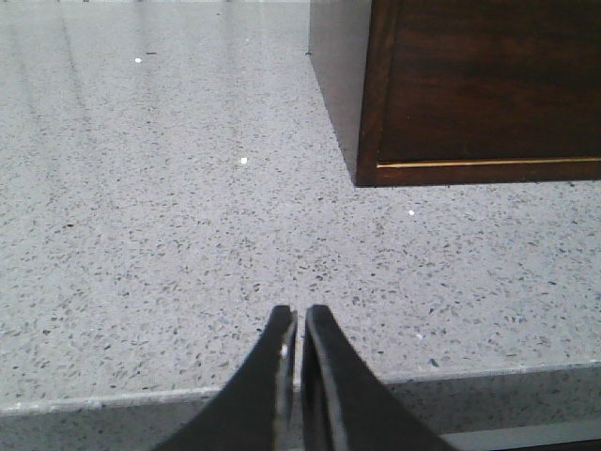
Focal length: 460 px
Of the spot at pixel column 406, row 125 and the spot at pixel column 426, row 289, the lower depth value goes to the spot at pixel column 426, row 289.
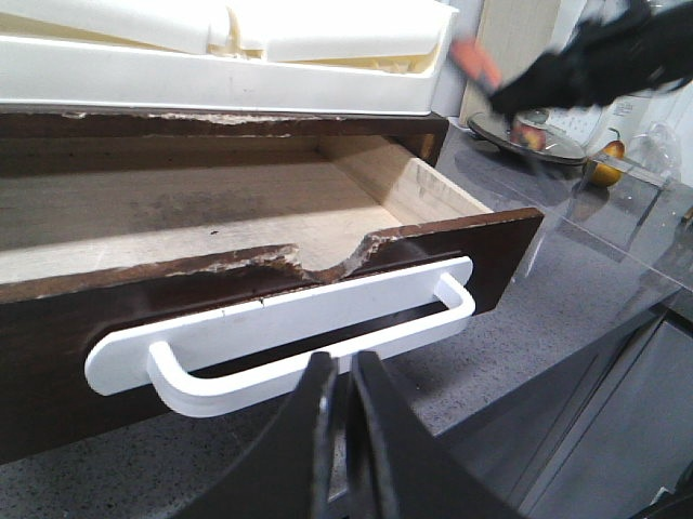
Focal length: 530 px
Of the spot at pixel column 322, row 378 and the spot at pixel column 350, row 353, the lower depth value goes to the spot at pixel column 322, row 378.
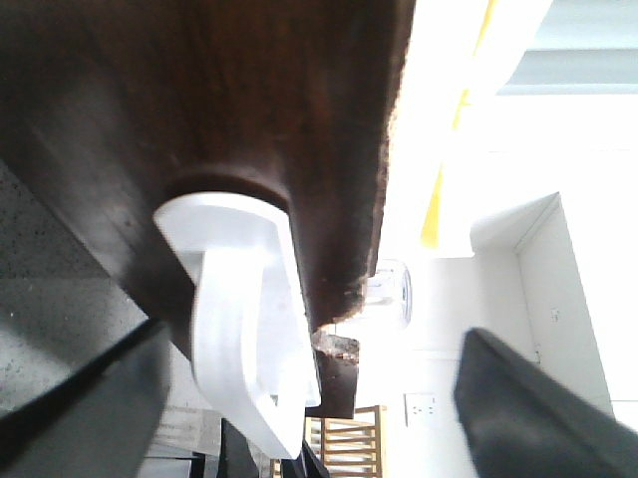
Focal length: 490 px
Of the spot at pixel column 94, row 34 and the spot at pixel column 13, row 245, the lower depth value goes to the spot at pixel column 94, row 34.
